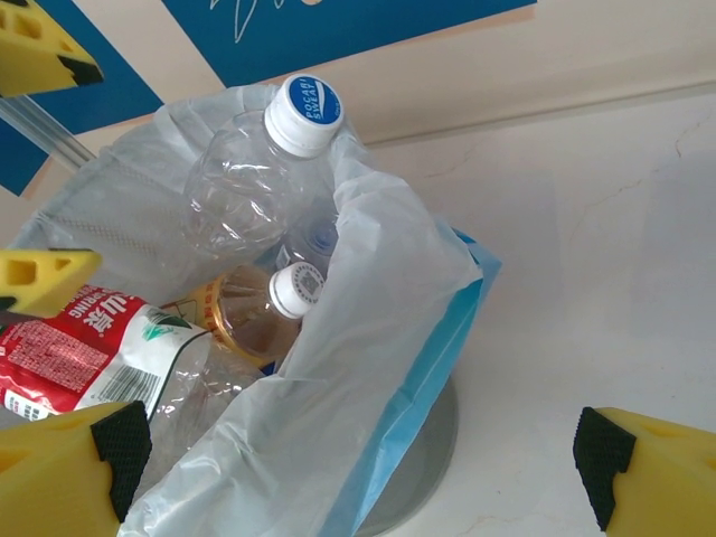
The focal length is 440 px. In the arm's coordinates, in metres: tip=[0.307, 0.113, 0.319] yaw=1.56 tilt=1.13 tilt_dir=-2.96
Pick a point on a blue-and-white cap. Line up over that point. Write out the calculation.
Blue-and-white cap: pixel (302, 111)
Spot straight below the gripper: (519, 536)
Gap right in the picture ≈ -0.028 m
Gap up in the picture ≈ 0.134 m
Picture right, in the arm's axes = (cos(yaw), sin(yaw)) = (cos(1.56), sin(1.56)) = (0.011, 1.000)
Picture up, in the arm's axes = (-sin(yaw), cos(yaw)) = (-1.000, 0.011)
Move = gap right × picture right + gap up × picture up = -0.028 × (0.011, 1.000) + 0.134 × (-1.000, 0.011) = (-0.134, -0.027) m
New position = tip + move = (0.307, 0.113) + (-0.134, -0.027) = (0.173, 0.086) m
Distance to move = √((-0.134)² + (-0.027)²) = 0.137 m
Lined up before the move (within 0.02 m)? 0.137 ≥ 0.02, so no
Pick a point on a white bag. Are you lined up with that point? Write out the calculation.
White bag: pixel (369, 370)
Spot straight below the gripper: (519, 536)
Gap right in the picture ≈ -0.022 m
Gap up in the picture ≈ 0.041 m
Picture right, in the arm's axes = (cos(yaw), sin(yaw)) = (cos(1.56), sin(1.56)) = (0.011, 1.000)
Picture up, in the arm's axes = (-sin(yaw), cos(yaw)) = (-1.000, 0.011)
Move = gap right × picture right + gap up × picture up = -0.022 × (0.011, 1.000) + 0.041 × (-1.000, 0.011) = (-0.041, -0.022) m
New position = tip + move = (0.307, 0.113) + (-0.041, -0.022) = (0.266, 0.091) m
Distance to move = √((-0.041)² + (-0.022)²) = 0.047 m
Lined up (within 0.02 m)? 0.047 ≥ 0.02, so no
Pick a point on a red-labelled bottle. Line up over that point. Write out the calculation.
Red-labelled bottle: pixel (78, 346)
Spot straight below the gripper: (519, 536)
Gap right in the picture ≈ -0.180 m
Gap up in the picture ≈ 0.071 m
Picture right, in the arm's axes = (cos(yaw), sin(yaw)) = (cos(1.56), sin(1.56)) = (0.011, 1.000)
Picture up, in the arm's axes = (-sin(yaw), cos(yaw)) = (-1.000, 0.011)
Move = gap right × picture right + gap up × picture up = -0.180 × (0.011, 1.000) + 0.071 × (-1.000, 0.011) = (-0.073, -0.179) m
New position = tip + move = (0.307, 0.113) + (-0.073, -0.179) = (0.234, -0.066) m
Distance to move = √((-0.073)² + (-0.179)²) = 0.193 m
Lined up before the move (within 0.02 m)? 0.193 ≥ 0.02, so no
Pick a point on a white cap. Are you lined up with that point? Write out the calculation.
White cap: pixel (293, 291)
Spot straight below the gripper: (519, 536)
Gap right in the picture ≈ -0.077 m
Gap up in the picture ≈ 0.105 m
Picture right, in the arm's axes = (cos(yaw), sin(yaw)) = (cos(1.56), sin(1.56)) = (0.011, 1.000)
Picture up, in the arm's axes = (-sin(yaw), cos(yaw)) = (-1.000, 0.011)
Move = gap right × picture right + gap up × picture up = -0.077 × (0.011, 1.000) + 0.105 × (-1.000, 0.011) = (-0.106, -0.076) m
New position = tip + move = (0.307, 0.113) + (-0.106, -0.076) = (0.201, 0.037) m
Distance to move = √((-0.106)² + (-0.076)²) = 0.130 m
Lined up (within 0.02 m)? 0.130 ≥ 0.02, so no
